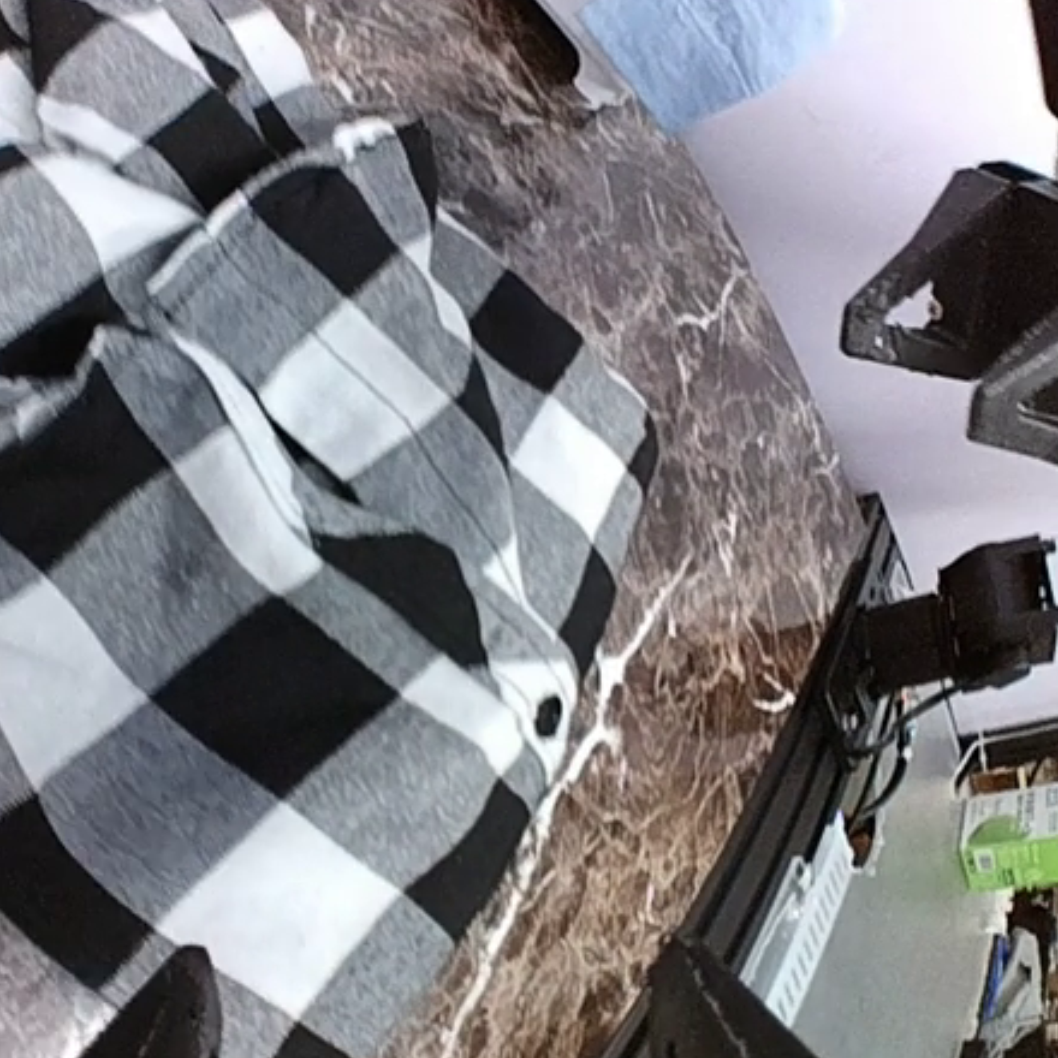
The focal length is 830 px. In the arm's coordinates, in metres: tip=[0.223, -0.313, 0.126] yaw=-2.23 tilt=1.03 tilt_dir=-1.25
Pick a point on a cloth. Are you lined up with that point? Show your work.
Cloth: at (176, 482)
Where the gripper would land if lowered vertically: (154, 924)
Gap right in the picture ≈ -0.005 m (measured in the arm's xy plane; from this camera angle, the point appears right of the landing spot)
Gap up in the picture ≈ 0.095 m
Picture right, in the arm's axes = (cos(yaw), sin(yaw)) = (cos(-2.23), sin(-2.23)) = (-0.612, -0.790)
Picture up, in the arm's axes = (-sin(yaw), cos(yaw)) = (0.790, -0.612)
Move = gap right × picture right + gap up × picture up = -0.005 × (-0.612, -0.790) + 0.095 × (0.790, -0.612) = (0.078, -0.054) m
Target = tip + move = (0.223, -0.313) + (0.078, -0.054) = (0.301, -0.367) m
Length of the move = √(0.078² + (-0.054)²) = 0.095 m
Lined up (within 0.02 m)? 0.095 ≥ 0.02, so no
